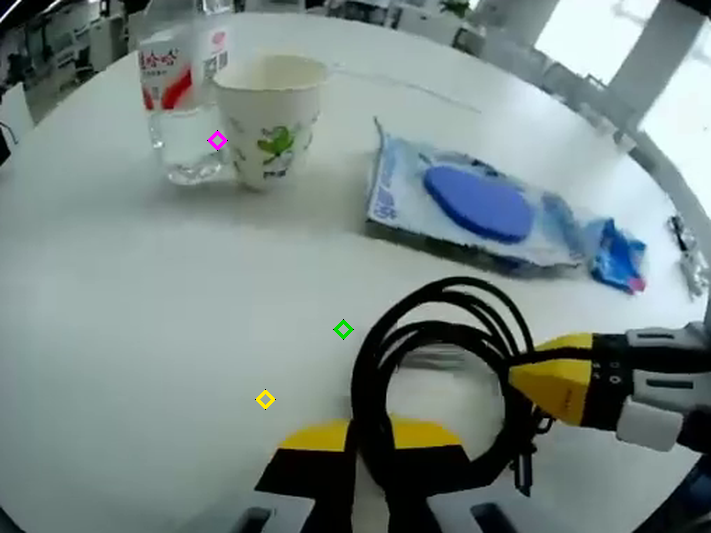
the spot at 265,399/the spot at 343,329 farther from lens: the spot at 343,329
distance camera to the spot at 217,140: 17.6 centimeters
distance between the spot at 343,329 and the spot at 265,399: 5.4 centimeters
